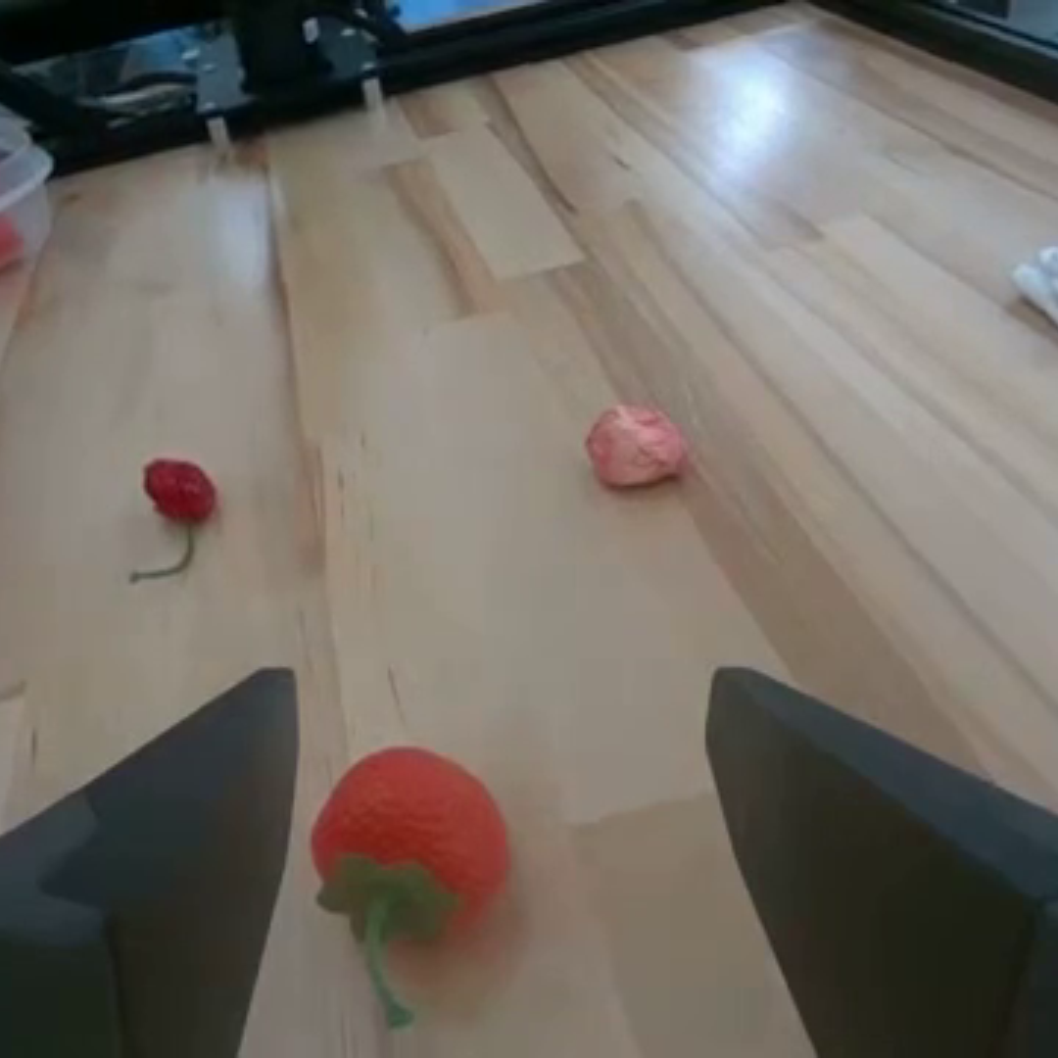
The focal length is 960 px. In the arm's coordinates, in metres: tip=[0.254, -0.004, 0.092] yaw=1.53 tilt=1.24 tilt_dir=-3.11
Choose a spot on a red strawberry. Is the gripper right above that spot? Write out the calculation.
Red strawberry: at (409, 839)
Spot straight below the gripper: below the image
Error right in the image ≈ -0.029 m
Error up in the image ≈ 0.033 m
Image right, in the arm's axes = (cos(yaw), sin(yaw)) = (cos(1.53), sin(1.53)) = (0.041, 0.999)
Image up, in the arm's axes = (-sin(yaw), cos(yaw)) = (-0.999, 0.041)
Move = error right * image right + error up * image up = -0.029 * (0.041, 0.999) + 0.033 * (-0.999, 0.041) = (-0.034, -0.028) m
Target = tip + move = (0.254, -0.004) + (-0.034, -0.028) = (0.220, -0.032) m
Length of the move = sqrt((-0.034)^2 + (-0.028)^2) = 0.044 m
Lined up (within 0.02 m)? 0.044 >= 0.02, so no
